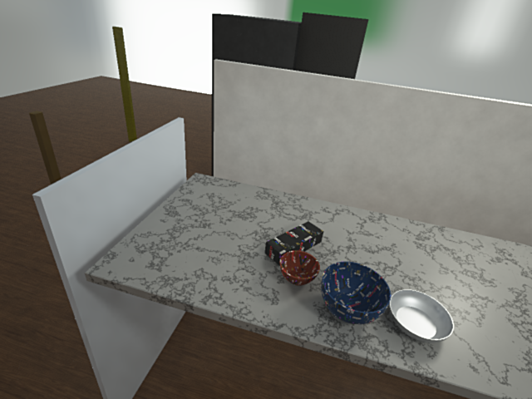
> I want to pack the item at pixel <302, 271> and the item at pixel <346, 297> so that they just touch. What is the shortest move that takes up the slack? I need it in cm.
roughly 2 cm
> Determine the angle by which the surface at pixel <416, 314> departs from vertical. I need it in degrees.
roughly 90°
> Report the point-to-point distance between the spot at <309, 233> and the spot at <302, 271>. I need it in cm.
roughly 13 cm
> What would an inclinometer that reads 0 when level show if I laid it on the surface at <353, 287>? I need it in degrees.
roughly 51°
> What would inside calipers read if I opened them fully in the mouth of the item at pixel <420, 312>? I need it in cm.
roughly 13 cm
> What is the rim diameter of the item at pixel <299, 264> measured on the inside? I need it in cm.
roughly 9 cm
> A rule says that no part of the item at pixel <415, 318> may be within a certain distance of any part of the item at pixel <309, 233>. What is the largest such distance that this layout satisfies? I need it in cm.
roughly 25 cm
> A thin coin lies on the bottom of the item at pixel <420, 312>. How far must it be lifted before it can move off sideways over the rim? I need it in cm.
roughly 3 cm
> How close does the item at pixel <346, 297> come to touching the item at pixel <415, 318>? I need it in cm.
roughly 2 cm
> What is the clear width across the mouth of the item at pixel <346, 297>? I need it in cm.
roughly 14 cm
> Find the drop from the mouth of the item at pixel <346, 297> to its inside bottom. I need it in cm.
roughly 7 cm
